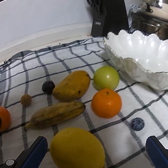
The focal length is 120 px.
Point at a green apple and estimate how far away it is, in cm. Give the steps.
Pixel: (106, 78)
Opposite edges: (93, 78), (119, 77)
Size in pixels = √((119 − 93)² + (78 − 77)²) = 26 px
Physical size ≈ 4.8 cm
Distance = focal length × physical size ÷ size in pixels = 120 × 4.8 ÷ 26 = 22.2 cm
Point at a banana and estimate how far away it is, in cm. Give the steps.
Pixel: (58, 115)
Opposite edges: (50, 105), (57, 124)
Size in pixels = √((57 − 50)² + (124 − 105)²) = 20 px
Physical size ≈ 3.0 cm
Distance = focal length × physical size ÷ size in pixels = 120 × 3.0 ÷ 20 = 18.0 cm
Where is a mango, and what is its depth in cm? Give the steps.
Pixel: (72, 85)
Opposite edges: (58, 100), (88, 74)
Size in pixels = √((88 − 58)² + (100 − 74)²) = 40 px
Physical size ≈ 7.1 cm
Distance = focal length × physical size ÷ size in pixels = 120 × 7.1 ÷ 40 = 21.3 cm
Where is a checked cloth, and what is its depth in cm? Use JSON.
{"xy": [163, 123], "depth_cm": 18.3}
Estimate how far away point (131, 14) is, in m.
0.47
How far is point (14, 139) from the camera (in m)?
0.16
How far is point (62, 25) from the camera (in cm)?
42.6
